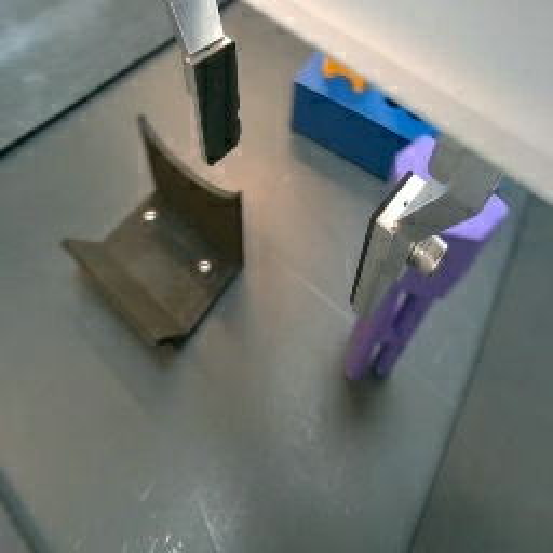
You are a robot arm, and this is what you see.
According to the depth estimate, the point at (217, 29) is 13.1 cm from the camera.
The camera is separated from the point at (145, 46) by 47.6 cm.
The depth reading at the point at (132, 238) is 33.1 cm.
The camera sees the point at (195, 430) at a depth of 26.3 cm.
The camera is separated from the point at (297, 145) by 41.0 cm.
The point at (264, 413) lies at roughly 27.0 cm from the camera.
